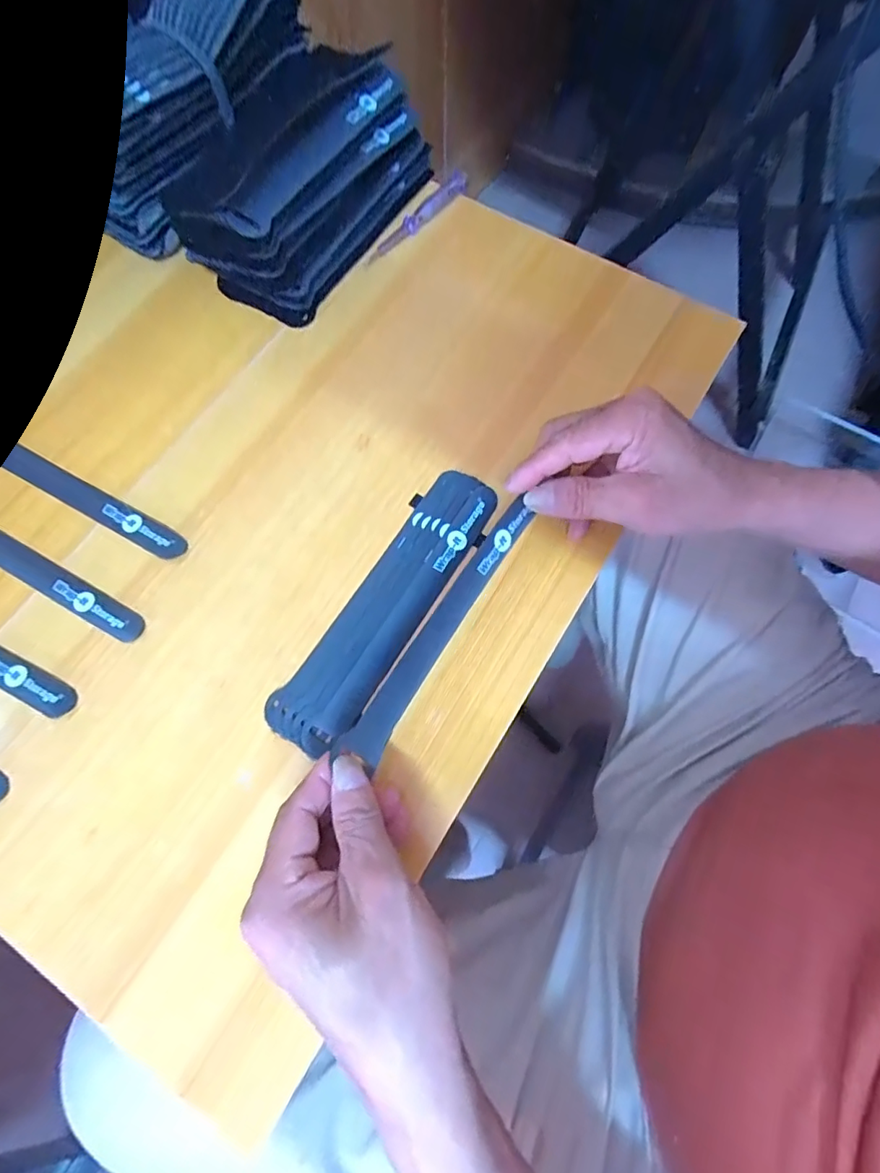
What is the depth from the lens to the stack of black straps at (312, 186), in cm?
39.1
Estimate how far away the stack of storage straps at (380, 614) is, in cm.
33.0
